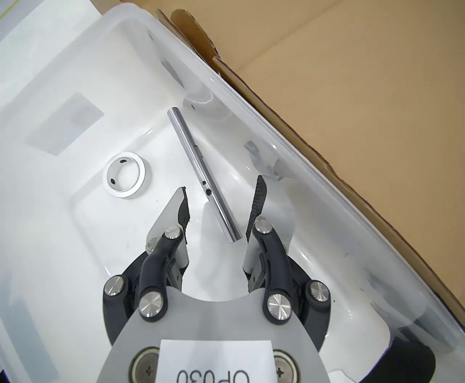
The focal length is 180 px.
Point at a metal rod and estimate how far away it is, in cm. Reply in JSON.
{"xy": [223, 215], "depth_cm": 17.1}
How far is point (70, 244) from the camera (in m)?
0.194
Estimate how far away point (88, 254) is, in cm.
18.9
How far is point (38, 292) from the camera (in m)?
0.193
